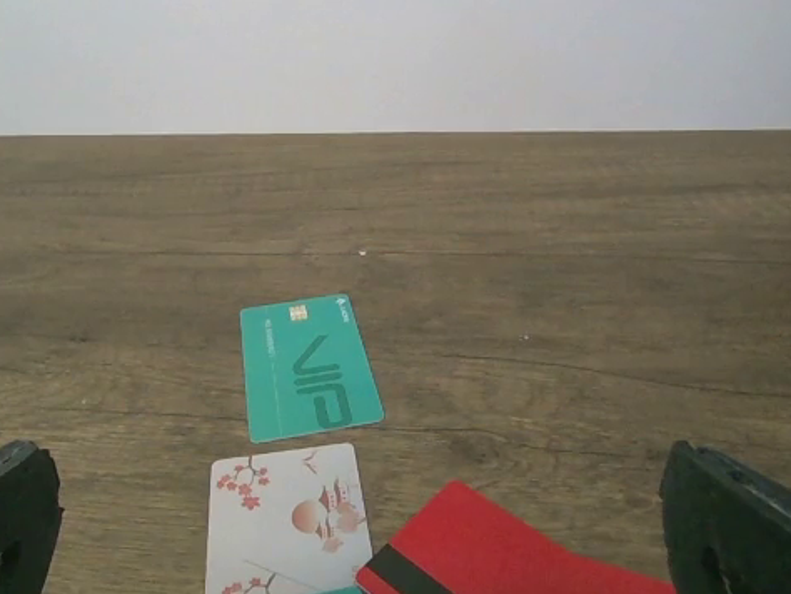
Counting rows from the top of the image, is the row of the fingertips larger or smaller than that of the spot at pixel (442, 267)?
larger

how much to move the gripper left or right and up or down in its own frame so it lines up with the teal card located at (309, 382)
2.1 cm to the left, then 9.8 cm down

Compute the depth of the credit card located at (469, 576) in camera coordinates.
roughly 20.2 cm

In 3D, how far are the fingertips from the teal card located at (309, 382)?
roughly 18.7 cm

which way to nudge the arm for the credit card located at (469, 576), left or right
right

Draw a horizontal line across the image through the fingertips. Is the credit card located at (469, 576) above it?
no

